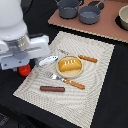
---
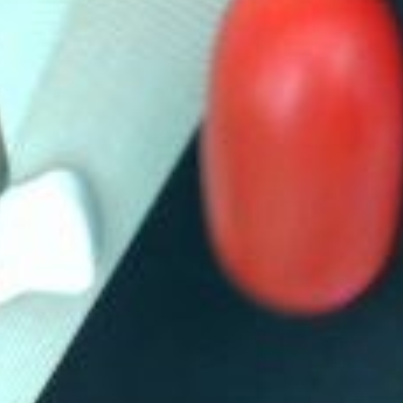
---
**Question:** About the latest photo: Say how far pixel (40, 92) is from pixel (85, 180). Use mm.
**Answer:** 27

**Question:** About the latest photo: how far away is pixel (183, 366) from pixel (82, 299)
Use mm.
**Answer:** 47

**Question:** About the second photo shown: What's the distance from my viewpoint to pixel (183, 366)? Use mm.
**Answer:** 178

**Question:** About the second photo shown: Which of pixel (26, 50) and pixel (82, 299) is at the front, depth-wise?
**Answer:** pixel (26, 50)

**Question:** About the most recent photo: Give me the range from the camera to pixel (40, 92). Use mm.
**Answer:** 147

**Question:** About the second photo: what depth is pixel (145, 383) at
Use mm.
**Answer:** 183

